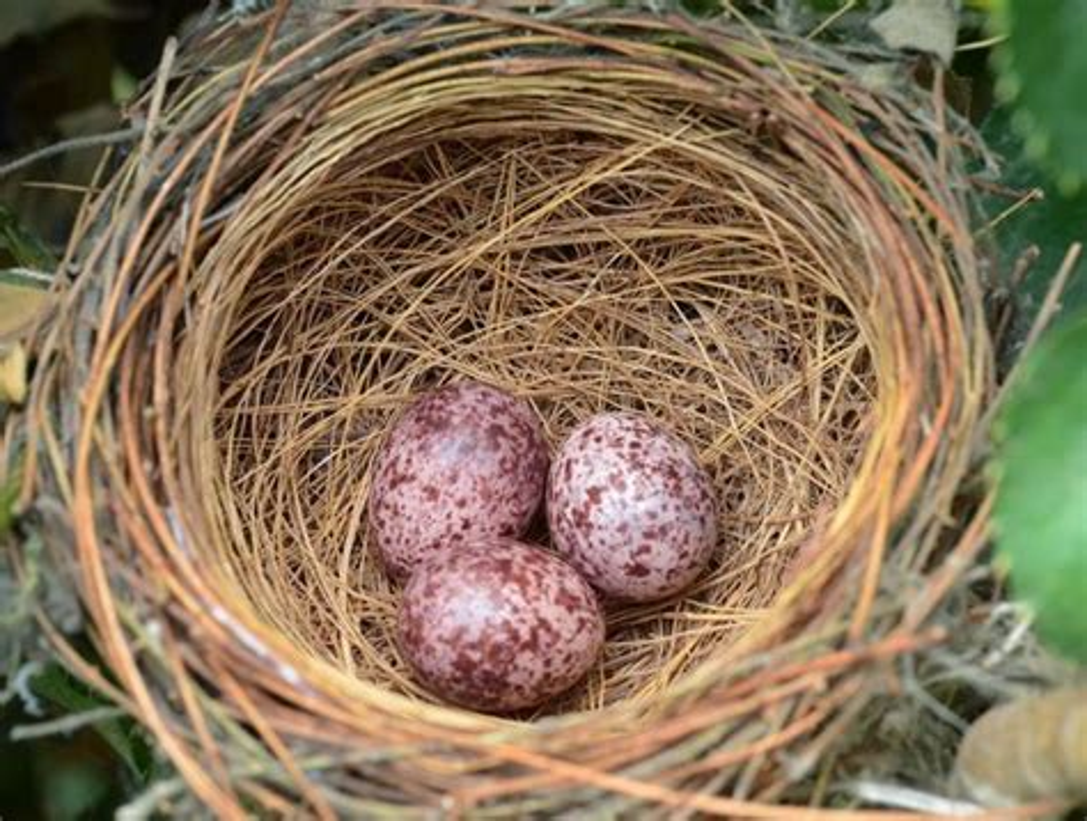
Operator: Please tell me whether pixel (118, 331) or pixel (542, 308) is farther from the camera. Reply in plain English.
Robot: Of pixel (118, 331) and pixel (542, 308), the camera is farther from pixel (542, 308).
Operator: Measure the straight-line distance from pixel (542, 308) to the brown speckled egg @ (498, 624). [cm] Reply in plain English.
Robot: Measured in 3D, the distance from pixel (542, 308) to the brown speckled egg @ (498, 624) is 4.4 cm.
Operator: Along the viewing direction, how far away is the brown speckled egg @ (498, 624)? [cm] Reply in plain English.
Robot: The range from the camera to the brown speckled egg @ (498, 624) is 24.4 cm.
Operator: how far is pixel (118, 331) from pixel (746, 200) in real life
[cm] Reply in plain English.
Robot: Straight-line distance, pixel (746, 200) to pixel (118, 331): 6.8 cm.
